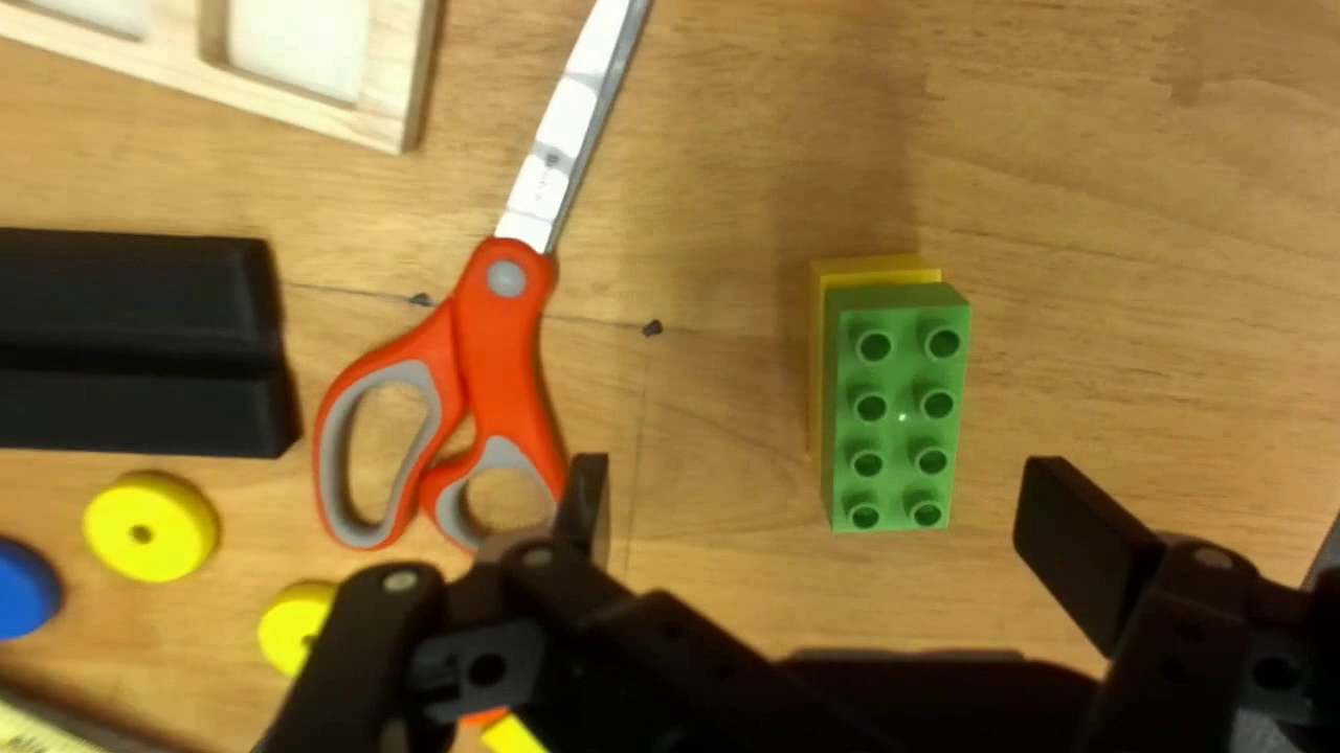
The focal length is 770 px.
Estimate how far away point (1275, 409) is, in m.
0.238
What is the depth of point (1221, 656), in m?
0.087
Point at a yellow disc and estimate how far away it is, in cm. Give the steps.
Position in the image: (151, 524)
Edge pixels: (111, 487), (194, 570)
Span in pixels = √((194 − 111)² + (570 − 487)²) = 117 px
Actual span ≈ 3.6 cm
Distance from the camera = focal length × actual span ÷ span in pixels = 770 × 3.6 ÷ 117 = 23.7 cm
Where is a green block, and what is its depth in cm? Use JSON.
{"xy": [895, 325], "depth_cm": 18.7}
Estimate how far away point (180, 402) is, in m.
0.225
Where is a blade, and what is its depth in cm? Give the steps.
Position in the image: (546, 186)
Edge pixels: (547, 107), (600, 129)
Span in pixels = √((600 − 547)² + (129 − 107)²) = 57 px
Actual span ≈ 1.5 cm
Distance from the camera = focal length × actual span ÷ span in pixels = 770 × 1.5 ÷ 57 = 20.3 cm
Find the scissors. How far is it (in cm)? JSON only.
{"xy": [463, 359], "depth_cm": 22.3}
